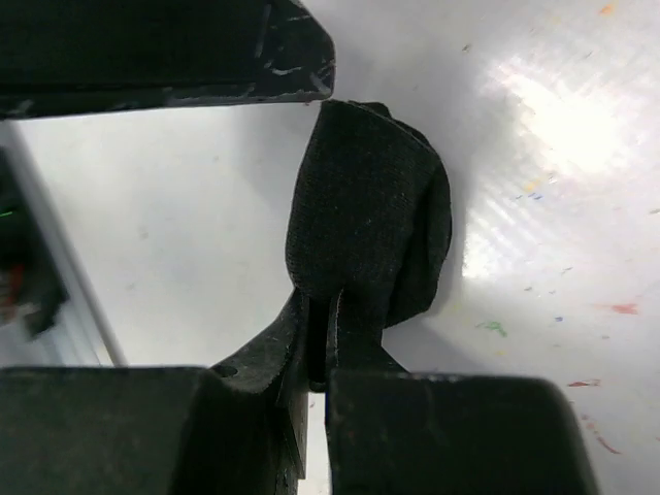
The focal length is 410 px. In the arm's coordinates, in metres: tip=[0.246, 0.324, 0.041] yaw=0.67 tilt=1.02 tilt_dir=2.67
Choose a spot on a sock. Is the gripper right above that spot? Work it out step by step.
Sock: pixel (366, 227)
Spot straight below the gripper: (364, 292)
Offset right in the image ≈ 0.022 m
Offset up in the image ≈ 0.026 m
Image right, in the arm's axes = (cos(yaw), sin(yaw)) = (cos(0.67), sin(0.67)) = (0.784, 0.621)
Image up, in the arm's axes = (-sin(yaw), cos(yaw)) = (-0.621, 0.784)
Move = offset right · image right + offset up · image up = 0.022 · (0.784, 0.621) + 0.026 · (-0.621, 0.784) = (0.001, 0.034) m
Goal = tip + move = (0.246, 0.324) + (0.001, 0.034) = (0.247, 0.358) m
Length of the move = √(0.001² + 0.034²) = 0.034 m
Lined up (within 0.02 m)? 0.034 ≥ 0.02, so no
